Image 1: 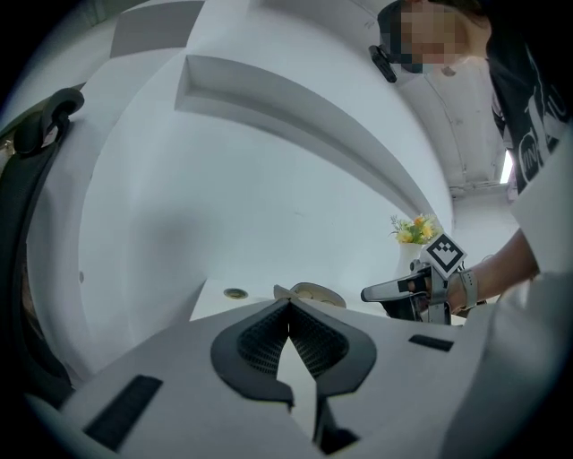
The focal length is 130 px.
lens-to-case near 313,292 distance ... 33.8 cm
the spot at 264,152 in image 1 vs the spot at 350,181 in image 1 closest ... the spot at 264,152 in image 1
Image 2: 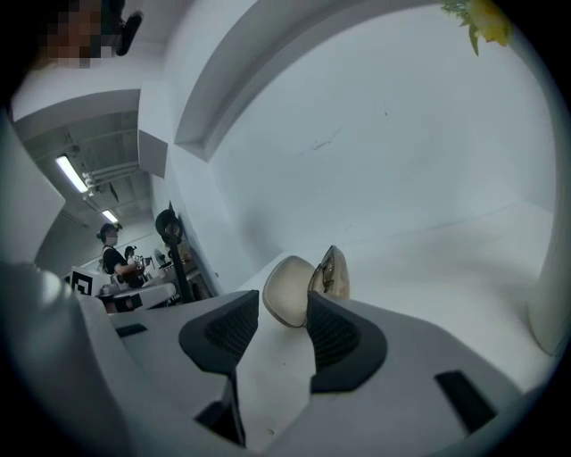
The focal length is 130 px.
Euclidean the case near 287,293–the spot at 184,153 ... 83.9 cm
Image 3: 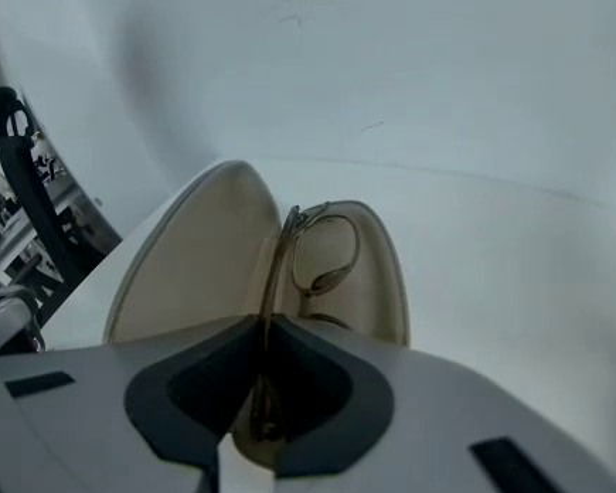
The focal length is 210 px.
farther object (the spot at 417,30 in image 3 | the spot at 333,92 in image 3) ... the spot at 333,92 in image 3
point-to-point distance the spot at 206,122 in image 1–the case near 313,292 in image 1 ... 68.3 cm
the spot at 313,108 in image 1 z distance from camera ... 45.4 cm
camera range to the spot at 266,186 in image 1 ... 47.3 cm
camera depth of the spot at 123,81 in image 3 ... 27.1 cm
